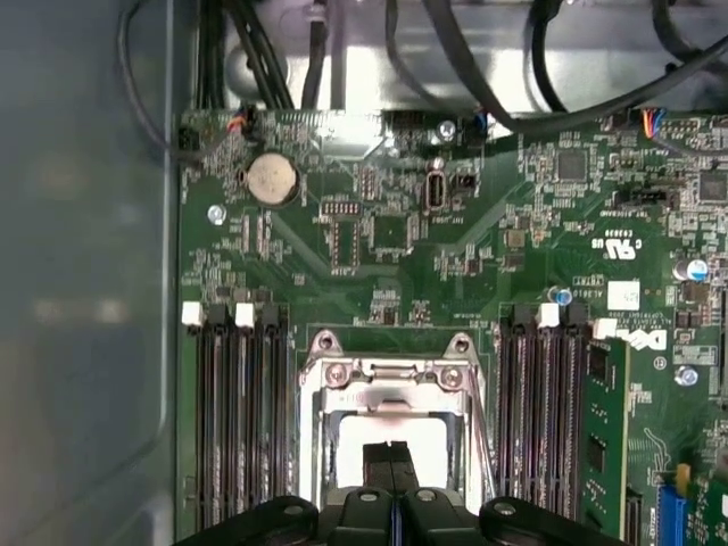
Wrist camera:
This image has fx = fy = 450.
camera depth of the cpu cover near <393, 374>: 18 centimetres
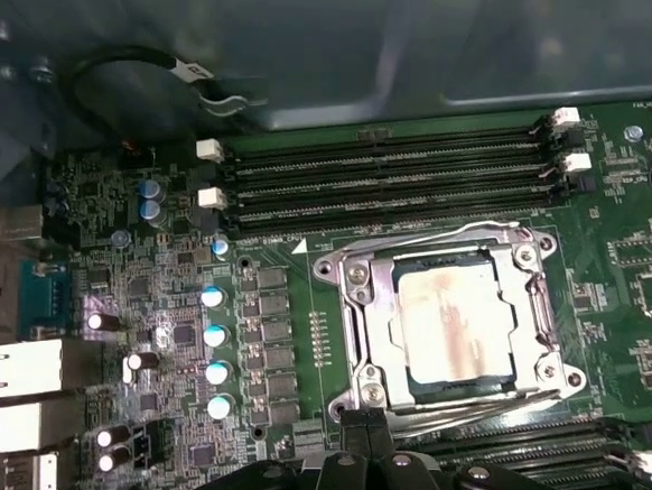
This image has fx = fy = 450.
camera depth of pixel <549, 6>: 14 centimetres
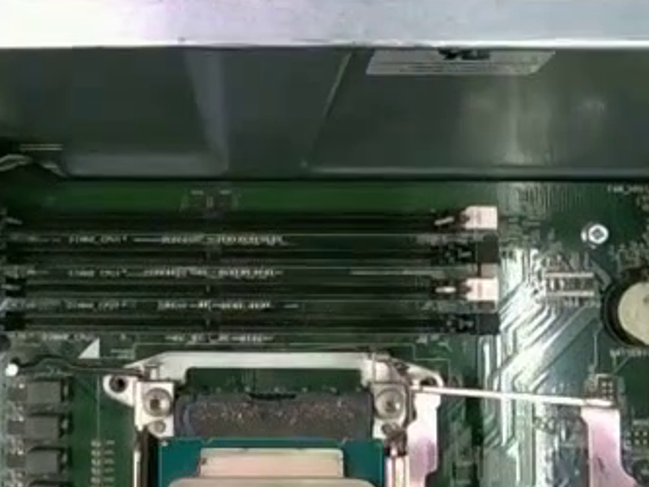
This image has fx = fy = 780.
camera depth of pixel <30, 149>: 21 centimetres
